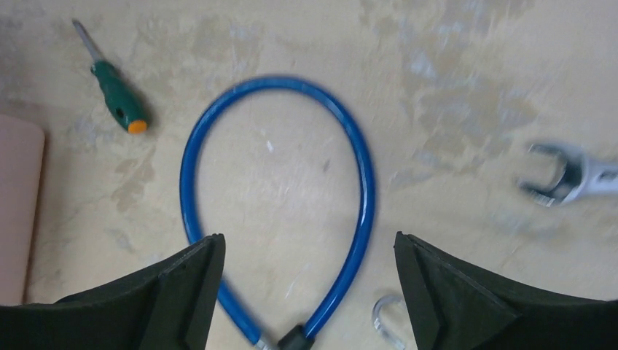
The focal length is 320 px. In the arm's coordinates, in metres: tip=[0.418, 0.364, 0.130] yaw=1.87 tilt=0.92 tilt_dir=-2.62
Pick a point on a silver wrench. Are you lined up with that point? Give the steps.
Silver wrench: pixel (587, 175)
Going straight down, the gripper lands at: (350, 222)
Gap right in the picture ≈ 0.162 m
Gap up in the picture ≈ 0.034 m
Picture right, in the arm's axes = (cos(yaw), sin(yaw)) = (cos(1.87), sin(1.87)) = (-0.295, 0.956)
Picture up, in the arm's axes = (-sin(yaw), cos(yaw)) = (-0.956, -0.295)
Move = gap right * picture right + gap up * picture up = 0.162 * (-0.295, 0.956) + 0.034 * (-0.956, -0.295) = (-0.080, 0.145) m
Goal = tip + move = (0.418, 0.364) + (-0.080, 0.145) = (0.338, 0.509) m
Distance to move = sqrt((-0.080)^2 + 0.145^2) = 0.166 m
Lined up (within 0.02 m)? 0.166 >= 0.02, so no
